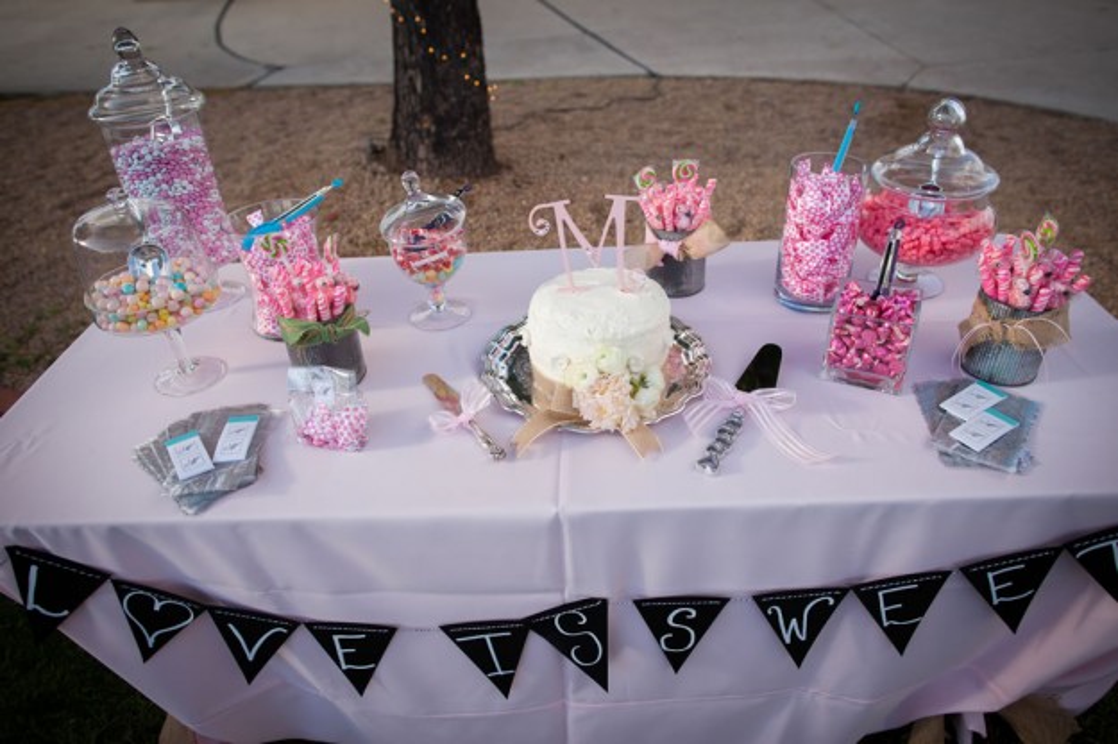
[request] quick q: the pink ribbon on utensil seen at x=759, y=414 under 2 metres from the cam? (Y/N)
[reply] Y.
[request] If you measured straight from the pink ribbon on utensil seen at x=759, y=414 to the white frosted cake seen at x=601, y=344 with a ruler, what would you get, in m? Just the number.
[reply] 0.26
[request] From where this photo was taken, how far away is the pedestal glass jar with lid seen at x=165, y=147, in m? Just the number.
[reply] 1.72
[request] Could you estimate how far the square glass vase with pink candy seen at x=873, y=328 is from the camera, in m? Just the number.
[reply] 1.36
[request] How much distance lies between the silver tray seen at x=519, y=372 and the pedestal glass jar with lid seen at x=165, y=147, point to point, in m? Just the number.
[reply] 0.82
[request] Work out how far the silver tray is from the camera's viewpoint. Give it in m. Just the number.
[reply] 1.44
